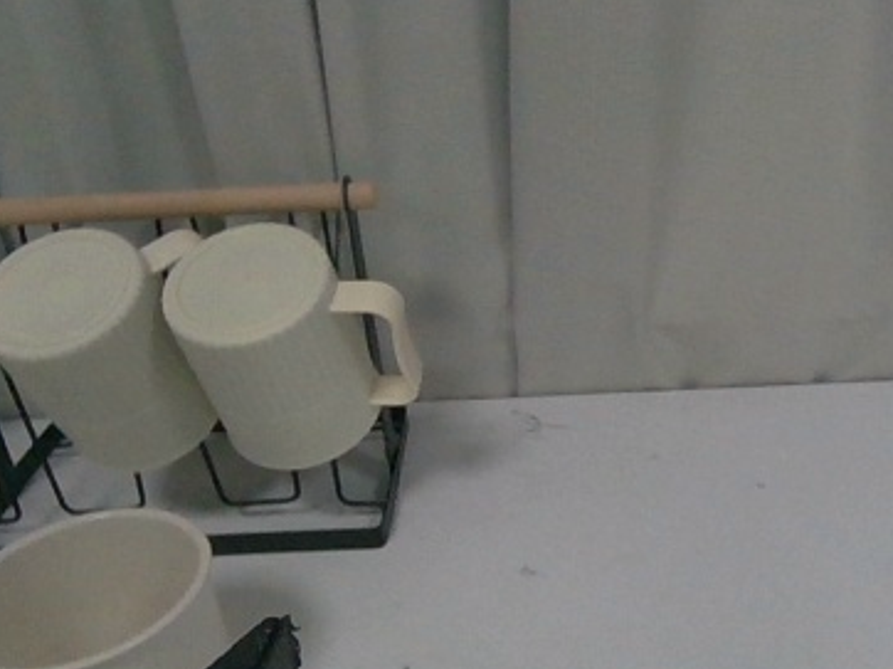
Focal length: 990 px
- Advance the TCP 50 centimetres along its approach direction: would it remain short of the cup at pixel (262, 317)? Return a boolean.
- false
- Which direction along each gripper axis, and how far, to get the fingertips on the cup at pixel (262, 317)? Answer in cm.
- 14.6 centimetres left; 11.2 centimetres down; 31.1 centimetres forward
